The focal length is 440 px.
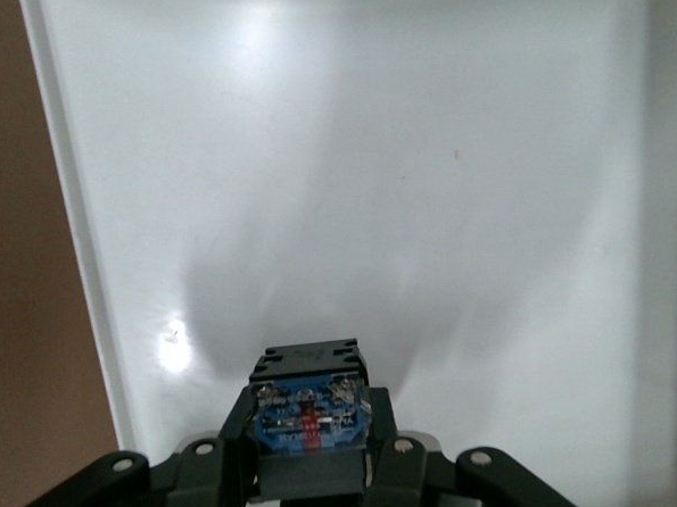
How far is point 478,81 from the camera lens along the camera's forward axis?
6.24 inches

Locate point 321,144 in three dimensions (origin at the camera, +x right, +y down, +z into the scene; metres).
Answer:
(-0.006, -0.040, 0.161)

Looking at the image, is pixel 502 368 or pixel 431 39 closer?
pixel 431 39

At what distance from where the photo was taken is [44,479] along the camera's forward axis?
19.7 cm

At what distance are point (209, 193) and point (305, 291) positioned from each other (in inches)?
2.02

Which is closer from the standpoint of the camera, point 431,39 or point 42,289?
point 431,39

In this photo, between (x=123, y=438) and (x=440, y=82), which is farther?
(x=123, y=438)

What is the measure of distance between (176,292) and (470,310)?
4.54 inches

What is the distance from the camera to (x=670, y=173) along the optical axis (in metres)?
0.17

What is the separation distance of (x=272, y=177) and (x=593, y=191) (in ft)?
0.41

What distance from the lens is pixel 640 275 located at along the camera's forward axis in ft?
0.58

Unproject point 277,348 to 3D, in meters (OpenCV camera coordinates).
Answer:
(-0.024, 0.036, 0.170)

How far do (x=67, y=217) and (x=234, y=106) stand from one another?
0.08 meters

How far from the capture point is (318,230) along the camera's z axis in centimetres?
16.7

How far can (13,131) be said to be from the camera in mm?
163

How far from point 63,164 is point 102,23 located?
0.05 meters

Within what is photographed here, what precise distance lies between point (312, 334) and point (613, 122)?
0.463 feet

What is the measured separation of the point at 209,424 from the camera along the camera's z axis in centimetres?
18.3

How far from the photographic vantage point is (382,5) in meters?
0.15

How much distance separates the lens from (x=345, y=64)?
156mm

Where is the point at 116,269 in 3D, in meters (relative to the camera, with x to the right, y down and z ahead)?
(-0.084, 0.006, 0.167)
